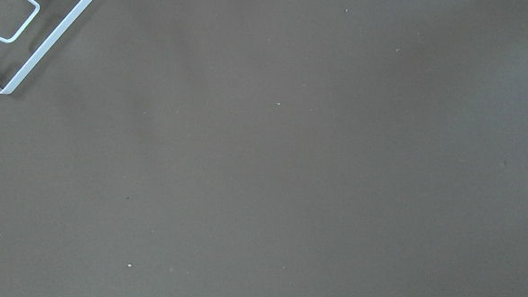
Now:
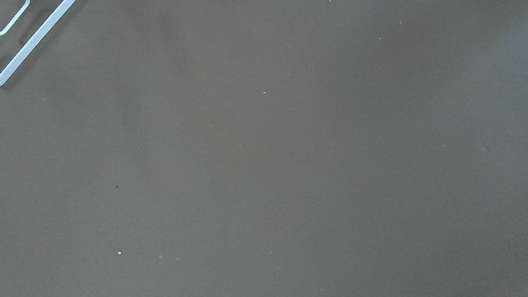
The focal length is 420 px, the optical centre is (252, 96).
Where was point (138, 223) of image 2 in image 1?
[149, 235]
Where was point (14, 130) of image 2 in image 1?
[23, 139]
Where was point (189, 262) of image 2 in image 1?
[201, 275]
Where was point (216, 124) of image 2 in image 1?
[228, 135]
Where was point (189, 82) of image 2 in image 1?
[201, 92]
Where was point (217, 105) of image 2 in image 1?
[230, 116]
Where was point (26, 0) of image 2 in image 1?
[36, 6]
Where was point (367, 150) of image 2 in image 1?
[383, 163]
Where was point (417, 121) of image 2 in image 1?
[434, 134]
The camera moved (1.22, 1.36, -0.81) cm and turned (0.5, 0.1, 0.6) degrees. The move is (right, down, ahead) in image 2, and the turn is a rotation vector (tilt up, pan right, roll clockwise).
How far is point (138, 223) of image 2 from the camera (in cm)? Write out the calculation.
Match in image 1: (149, 235)
Lens distortion: small
Without the rotation = (149, 235) rotated by (-0.5, -0.1, -0.6) degrees = (149, 240)
Shift in y = 240 - 223 = 17 px
Pixels from centre = 240 - 96 = 144 px
Depth = (focal length · move down - pixels from centre · move ahead) / shift = (420 · 1.36 - 144 · (-0.81)) / 17 = (571.2 - (-116.64)) / 17 = 687.84 / 17 = 40.5 cm
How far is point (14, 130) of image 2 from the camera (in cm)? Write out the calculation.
Match in image 1: (23, 139)
Lens distortion: small
Without the rotation = (23, 139) rotated by (-0.5, -0.1, -0.6) degrees = (22, 145)
Shift in y = 145 - 130 = 15 px
Pixels from centre = 145 - 96 = 49 px
Depth = (focal length · move down - pixels from centre · move ahead) / shift = (420 · 1.36 - 49 · (-0.81)) / 15 = (571.2 - (-39.69)) / 15 = 610.89 / 15 = 40.7 cm
